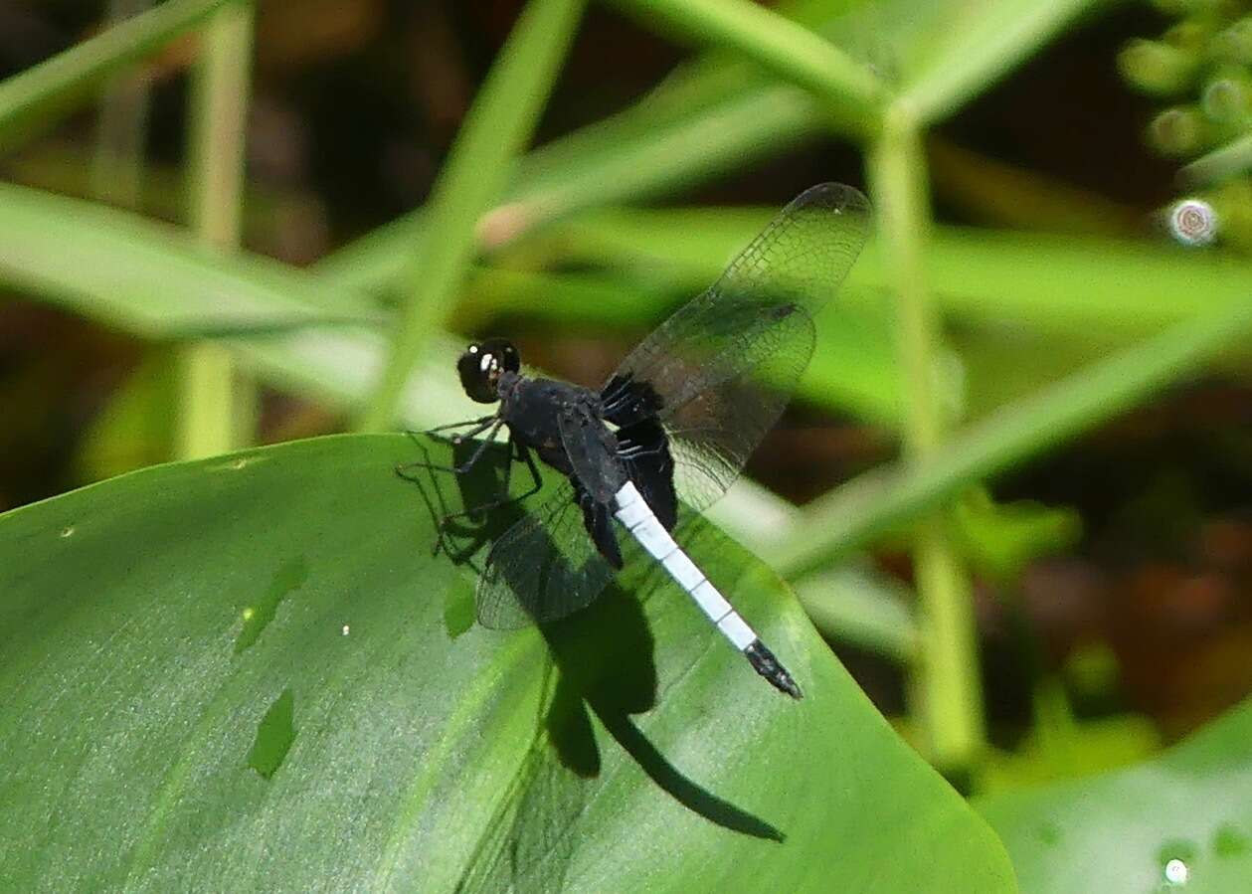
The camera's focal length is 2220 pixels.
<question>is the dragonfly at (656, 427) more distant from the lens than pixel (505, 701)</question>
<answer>yes</answer>
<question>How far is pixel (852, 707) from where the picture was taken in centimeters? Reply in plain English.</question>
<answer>Looks like 12.0 cm.</answer>
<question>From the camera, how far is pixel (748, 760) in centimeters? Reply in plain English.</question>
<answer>Roughly 12.0 cm from the viewpoint.</answer>
